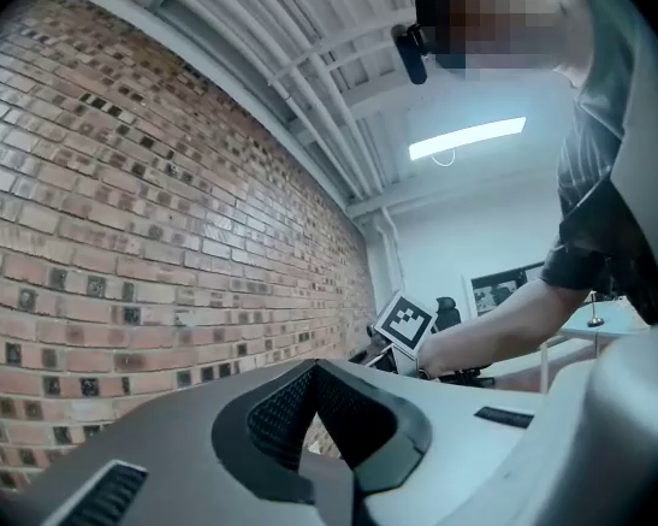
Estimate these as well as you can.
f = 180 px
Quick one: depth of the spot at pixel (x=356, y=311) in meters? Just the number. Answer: 1.85
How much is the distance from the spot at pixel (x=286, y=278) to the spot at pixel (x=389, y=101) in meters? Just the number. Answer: 1.61
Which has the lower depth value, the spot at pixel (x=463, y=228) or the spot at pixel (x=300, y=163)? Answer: spot at pixel (x=300, y=163)
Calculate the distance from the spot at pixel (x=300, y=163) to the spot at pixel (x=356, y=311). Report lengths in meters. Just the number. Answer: 1.52
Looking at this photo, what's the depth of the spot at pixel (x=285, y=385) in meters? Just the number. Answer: 0.07
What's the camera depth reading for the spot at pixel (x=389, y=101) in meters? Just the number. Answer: 1.17
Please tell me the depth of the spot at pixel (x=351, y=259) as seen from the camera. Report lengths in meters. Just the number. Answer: 2.09
